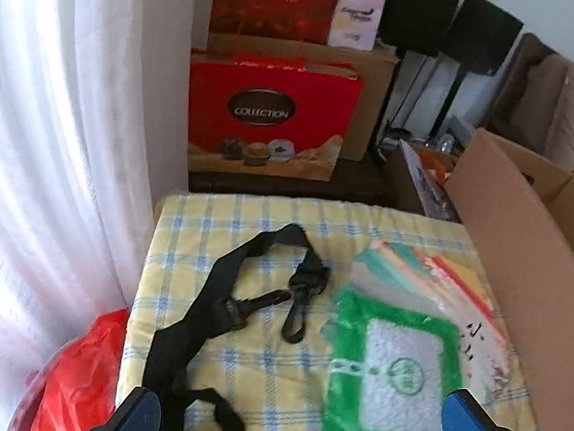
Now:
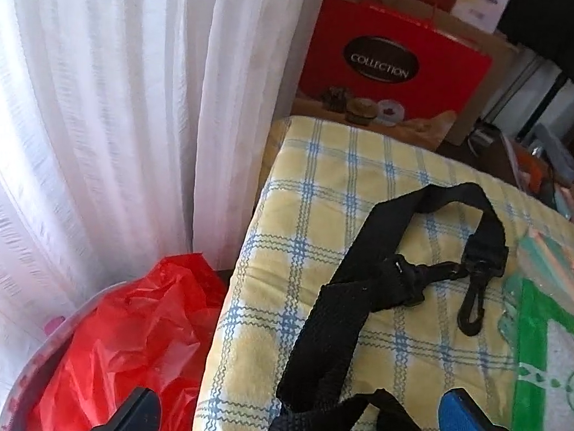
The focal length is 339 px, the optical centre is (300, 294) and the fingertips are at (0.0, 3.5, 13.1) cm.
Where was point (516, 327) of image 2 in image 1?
[337, 331]
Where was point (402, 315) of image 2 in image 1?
[232, 337]
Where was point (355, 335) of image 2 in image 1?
[189, 356]
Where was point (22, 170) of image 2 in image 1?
out of view
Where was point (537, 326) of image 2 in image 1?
[356, 327]
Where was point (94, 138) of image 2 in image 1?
[33, 245]
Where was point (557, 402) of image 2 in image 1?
[378, 386]
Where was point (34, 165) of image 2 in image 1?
out of view
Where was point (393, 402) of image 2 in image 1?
[216, 396]
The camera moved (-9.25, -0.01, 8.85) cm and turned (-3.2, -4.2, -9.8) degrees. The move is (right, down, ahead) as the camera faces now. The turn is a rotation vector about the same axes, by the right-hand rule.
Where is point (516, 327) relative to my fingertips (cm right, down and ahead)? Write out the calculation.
Match in image 1: (337, 331)
Lens distortion: too large to triangulate
Depth ≈ 18.3 cm
Right of the camera ≈ 13.8 cm
Down from the camera ≈ 2.1 cm
From the fingertips = (right, down, depth) - fingertips = (13.8, 2.1, 18.3) - (0.0, 3.5, 13.1) = (13.8, -1.4, 5.2) cm
Between the fingers? no
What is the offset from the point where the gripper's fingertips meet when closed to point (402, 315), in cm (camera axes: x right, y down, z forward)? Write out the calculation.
Match in image 1: (232, 337)
Lens distortion: small
Without the rotation = (232, 337) rotated by (3.2, 4.2, 9.8) degrees = (253, 308)
Shift in x = 253 - 402 = -149 px
Pixels from centre = 253 - 300 = -47 px
Depth = (focal length * move right - pixels from centre * move ahead) / shift = (339 * (-9.25) - (-47) * 8.85) / (-149) = (-3135.75 - (-415.95)) / (-149) = -2719.8 / (-149) = 18.3 cm
Right of the camera ≈ 5.7 cm
Down from the camera ≈ 1.2 cm
From the fingertips = (right, down, depth) - fingertips = (5.7, 1.2, 18.3) - (0.0, 3.5, 13.1) = (5.7, -2.3, 5.2) cm
Between the fingers? no
